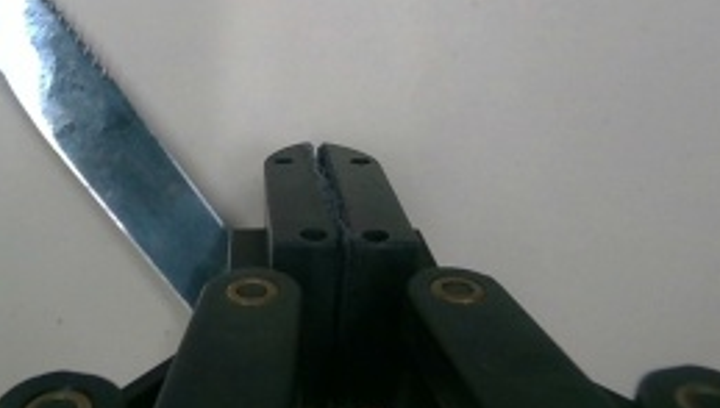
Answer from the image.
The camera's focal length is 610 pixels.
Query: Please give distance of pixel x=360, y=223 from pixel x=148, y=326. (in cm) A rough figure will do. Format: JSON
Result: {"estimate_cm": 5}
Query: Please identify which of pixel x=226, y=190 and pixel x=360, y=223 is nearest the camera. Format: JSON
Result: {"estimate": "pixel x=360, y=223"}
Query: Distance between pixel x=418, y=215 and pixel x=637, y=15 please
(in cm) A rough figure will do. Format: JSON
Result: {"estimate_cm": 6}
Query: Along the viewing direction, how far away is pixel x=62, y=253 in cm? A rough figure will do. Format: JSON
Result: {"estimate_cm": 10}
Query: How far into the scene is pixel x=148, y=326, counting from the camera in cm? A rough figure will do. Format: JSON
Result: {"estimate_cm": 10}
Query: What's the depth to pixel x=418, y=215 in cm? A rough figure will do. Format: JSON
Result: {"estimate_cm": 11}
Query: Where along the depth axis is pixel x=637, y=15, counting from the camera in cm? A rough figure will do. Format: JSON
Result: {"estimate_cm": 13}
